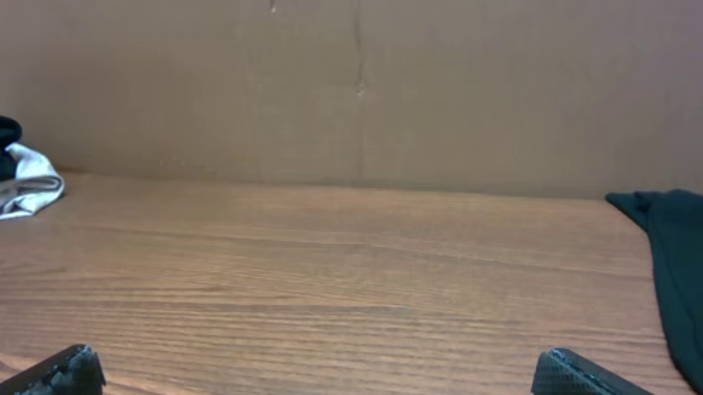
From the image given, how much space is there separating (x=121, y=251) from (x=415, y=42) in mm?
418

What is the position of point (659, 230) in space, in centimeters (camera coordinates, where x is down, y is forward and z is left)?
(3.4, 50.4, -32.0)

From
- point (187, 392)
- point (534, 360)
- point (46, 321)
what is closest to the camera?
point (187, 392)

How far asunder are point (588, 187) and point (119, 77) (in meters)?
0.648

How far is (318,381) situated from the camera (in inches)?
13.11

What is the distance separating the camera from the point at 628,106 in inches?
22.01

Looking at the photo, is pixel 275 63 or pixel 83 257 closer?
pixel 83 257

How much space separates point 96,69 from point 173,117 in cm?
12.6

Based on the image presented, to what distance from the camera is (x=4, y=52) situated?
2.086 ft

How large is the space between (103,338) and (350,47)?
41.6cm

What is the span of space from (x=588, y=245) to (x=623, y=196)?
13.1 centimetres

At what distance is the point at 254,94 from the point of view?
613 mm

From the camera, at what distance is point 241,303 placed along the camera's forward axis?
415 mm

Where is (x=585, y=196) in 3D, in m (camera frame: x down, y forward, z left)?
(-0.002, 0.619, -0.300)

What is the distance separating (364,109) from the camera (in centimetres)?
60.5

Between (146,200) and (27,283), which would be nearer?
(27,283)

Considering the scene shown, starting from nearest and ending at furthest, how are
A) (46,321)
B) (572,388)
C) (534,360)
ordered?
(572,388)
(534,360)
(46,321)

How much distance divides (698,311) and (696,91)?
27.8cm

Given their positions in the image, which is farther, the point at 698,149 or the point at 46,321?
the point at 698,149

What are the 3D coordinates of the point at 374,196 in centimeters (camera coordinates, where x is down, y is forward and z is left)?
(-0.2, 62.6, -2.9)

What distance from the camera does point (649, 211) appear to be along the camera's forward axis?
0.537 meters

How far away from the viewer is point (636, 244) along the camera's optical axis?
502 mm

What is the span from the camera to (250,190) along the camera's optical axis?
0.649 m
